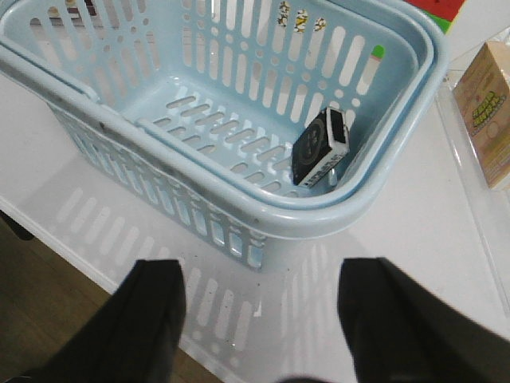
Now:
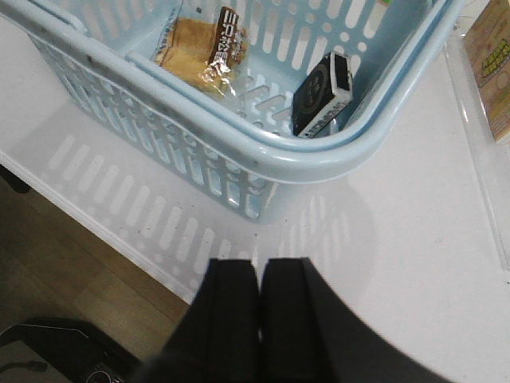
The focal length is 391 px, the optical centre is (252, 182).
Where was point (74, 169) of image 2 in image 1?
[81, 221]
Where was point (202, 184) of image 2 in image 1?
[205, 235]
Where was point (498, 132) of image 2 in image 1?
[492, 179]
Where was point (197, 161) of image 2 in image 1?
[200, 213]
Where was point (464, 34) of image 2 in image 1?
[453, 86]
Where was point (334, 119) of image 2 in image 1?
[332, 169]
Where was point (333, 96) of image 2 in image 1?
[330, 149]
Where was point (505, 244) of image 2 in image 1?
[507, 291]
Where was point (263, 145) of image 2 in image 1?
[263, 204]
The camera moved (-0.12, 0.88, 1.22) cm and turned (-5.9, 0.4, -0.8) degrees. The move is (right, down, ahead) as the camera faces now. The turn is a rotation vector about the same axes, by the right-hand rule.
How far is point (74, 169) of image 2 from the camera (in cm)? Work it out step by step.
Same point in image 1: (81, 221)
Lens distortion: small
Corrected for the turn = (81, 221) rotated by (5.9, -0.4, 0.8) degrees = (78, 178)
Shift in y = 178 - 169 = 9 px, too small to triangulate
Depth by eye: about 38.4 cm
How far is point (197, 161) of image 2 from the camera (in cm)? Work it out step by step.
Same point in image 1: (200, 213)
Lens distortion: small
Corrected for the turn = (200, 213) rotated by (5.9, -0.4, 0.8) degrees = (197, 172)
Shift in y = 172 - 161 = 11 px
Pixels from centre = 172 - 182 = -10 px
Depth = (focal length * move down - pixels from centre * move ahead) / shift = (391 * 0.88 - (-10) * 1.22) / 11 = (344.08 - (-12.2)) / 11 = 356.28 / 11 = 32.4 cm
